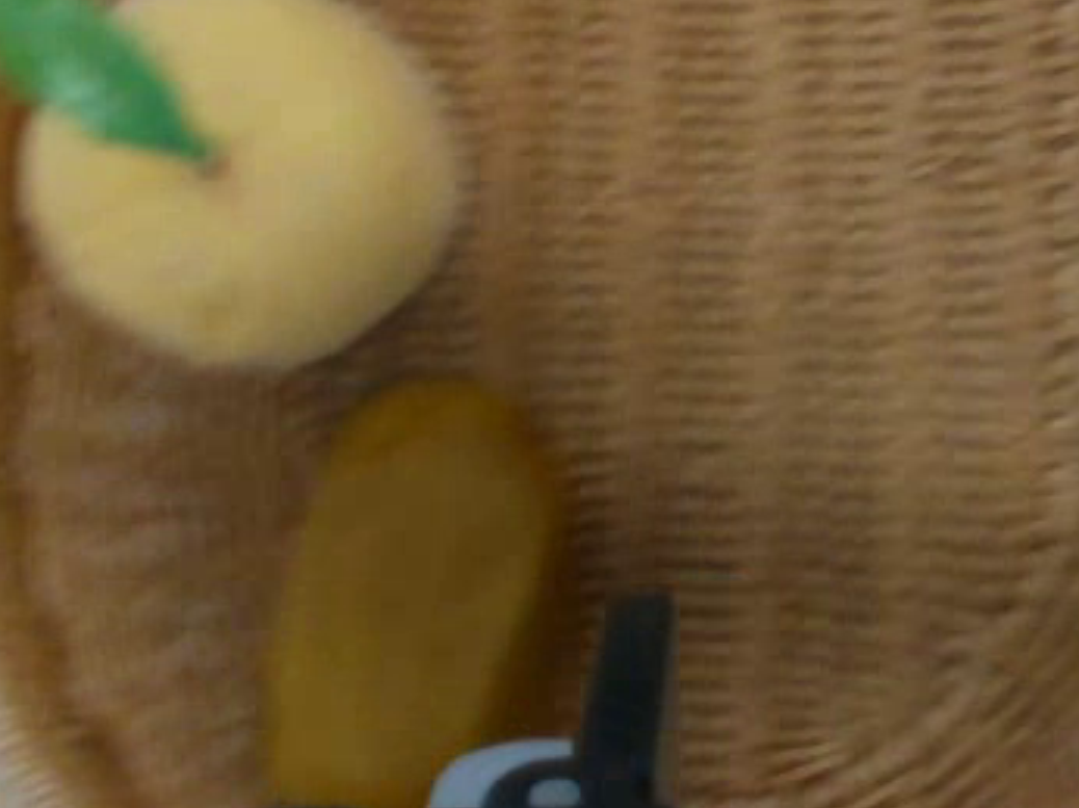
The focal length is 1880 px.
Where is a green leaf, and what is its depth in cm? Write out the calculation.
Location: (63, 54)
Edge pixels: (43, 103), (116, 22)
Span in pixels = √((116 - 43)² + (103 - 22)²) = 109 px
Actual span ≈ 2.0 cm
Depth = focal length · actual span / span in pixels = 1880 · 2.0 / 109 = 34.5 cm
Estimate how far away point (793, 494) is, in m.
0.39
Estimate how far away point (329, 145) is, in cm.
35.4
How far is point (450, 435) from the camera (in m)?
0.38
